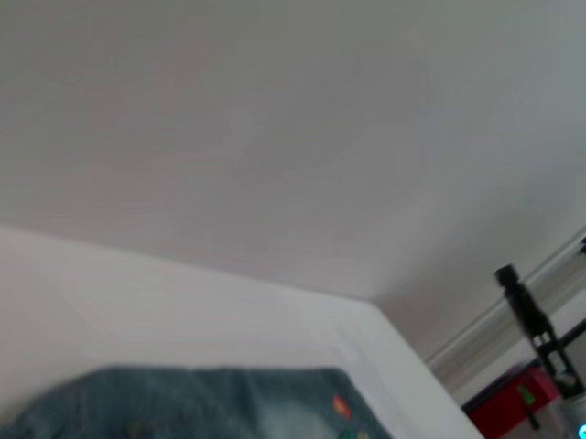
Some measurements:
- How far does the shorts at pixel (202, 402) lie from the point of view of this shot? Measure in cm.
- Roughly 46.7 cm
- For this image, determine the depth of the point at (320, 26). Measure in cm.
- Roughly 52.5 cm
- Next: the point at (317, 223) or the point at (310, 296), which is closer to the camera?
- The point at (317, 223)
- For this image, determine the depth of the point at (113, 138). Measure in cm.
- Roughly 51.1 cm
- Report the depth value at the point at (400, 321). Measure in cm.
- Roughly 118.0 cm
